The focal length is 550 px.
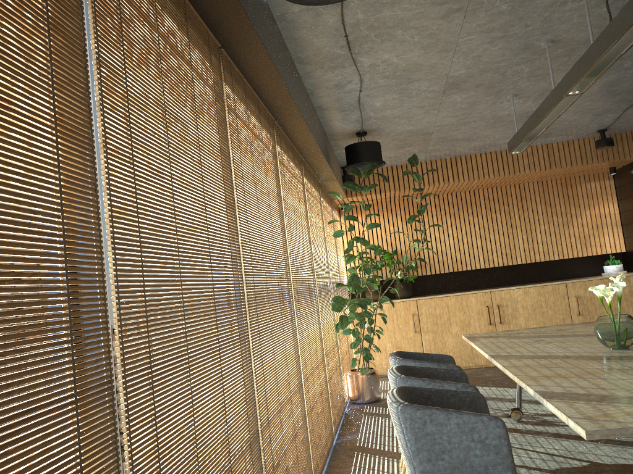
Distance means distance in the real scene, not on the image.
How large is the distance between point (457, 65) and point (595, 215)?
19.9ft

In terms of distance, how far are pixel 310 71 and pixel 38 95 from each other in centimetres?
362

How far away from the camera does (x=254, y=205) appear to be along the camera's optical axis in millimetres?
3519

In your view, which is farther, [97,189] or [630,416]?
[630,416]

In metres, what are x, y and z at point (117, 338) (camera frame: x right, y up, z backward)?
(-0.58, -0.30, -1.59)

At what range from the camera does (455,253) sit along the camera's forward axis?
32.7 ft

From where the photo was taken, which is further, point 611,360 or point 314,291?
point 314,291

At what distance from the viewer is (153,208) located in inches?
76.8

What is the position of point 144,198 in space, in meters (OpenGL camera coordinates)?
(-0.60, 0.13, -1.90)

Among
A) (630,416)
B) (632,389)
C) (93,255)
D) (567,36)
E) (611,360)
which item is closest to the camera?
(93,255)

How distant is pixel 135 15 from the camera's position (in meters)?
2.01

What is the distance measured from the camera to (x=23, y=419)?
3.79ft

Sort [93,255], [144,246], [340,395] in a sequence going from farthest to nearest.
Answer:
[340,395] → [144,246] → [93,255]

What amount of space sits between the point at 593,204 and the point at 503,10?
265 inches

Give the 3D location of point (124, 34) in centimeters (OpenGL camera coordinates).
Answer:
(-67, 71, -191)

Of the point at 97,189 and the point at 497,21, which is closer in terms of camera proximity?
the point at 97,189

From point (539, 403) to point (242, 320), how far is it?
4.84 m

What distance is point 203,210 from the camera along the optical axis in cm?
250

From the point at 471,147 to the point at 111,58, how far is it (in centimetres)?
735

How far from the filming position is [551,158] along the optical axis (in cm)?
873

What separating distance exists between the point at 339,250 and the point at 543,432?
4.71m

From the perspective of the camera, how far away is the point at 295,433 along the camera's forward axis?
3.86m

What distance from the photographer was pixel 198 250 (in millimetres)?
2353
